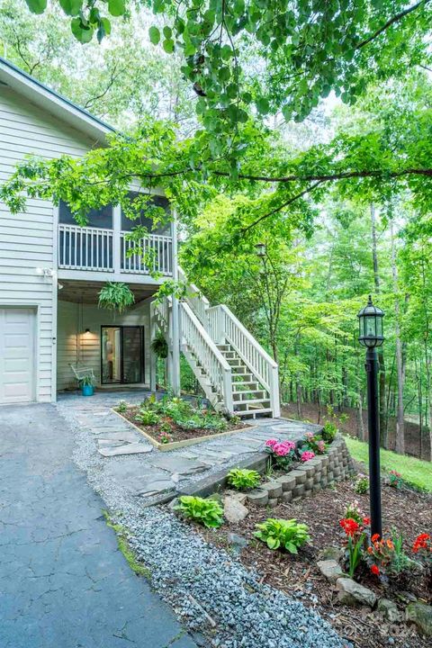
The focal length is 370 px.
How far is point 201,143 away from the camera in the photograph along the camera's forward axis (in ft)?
9.82

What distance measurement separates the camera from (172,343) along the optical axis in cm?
858

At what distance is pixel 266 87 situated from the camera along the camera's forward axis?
13.5ft

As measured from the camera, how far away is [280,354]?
13664mm

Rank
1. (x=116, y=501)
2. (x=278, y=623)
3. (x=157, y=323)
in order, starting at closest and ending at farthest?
(x=278, y=623)
(x=116, y=501)
(x=157, y=323)

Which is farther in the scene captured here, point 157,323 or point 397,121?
point 157,323

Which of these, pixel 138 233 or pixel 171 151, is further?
pixel 138 233

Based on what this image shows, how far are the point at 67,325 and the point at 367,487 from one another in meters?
8.49

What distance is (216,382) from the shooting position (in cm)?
675

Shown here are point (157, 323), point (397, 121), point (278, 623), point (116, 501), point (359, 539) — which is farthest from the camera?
point (157, 323)

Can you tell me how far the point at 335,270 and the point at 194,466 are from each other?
12224 millimetres

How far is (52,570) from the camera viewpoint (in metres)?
2.18

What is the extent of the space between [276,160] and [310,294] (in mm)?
11751

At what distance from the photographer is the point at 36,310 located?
7754mm

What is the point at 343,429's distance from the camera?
17.9m

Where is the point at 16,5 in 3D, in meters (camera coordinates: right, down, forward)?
(-6.85, -10.93, 12.59)

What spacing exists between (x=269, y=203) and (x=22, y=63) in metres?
14.8

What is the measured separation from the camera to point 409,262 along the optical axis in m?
8.72

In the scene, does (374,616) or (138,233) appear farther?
(138,233)

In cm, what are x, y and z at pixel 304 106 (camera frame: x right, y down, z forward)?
(58, -142, 240)

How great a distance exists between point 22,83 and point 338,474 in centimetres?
925

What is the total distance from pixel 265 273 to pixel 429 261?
12.6 feet

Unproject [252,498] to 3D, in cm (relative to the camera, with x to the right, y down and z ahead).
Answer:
(34, 164, 345)
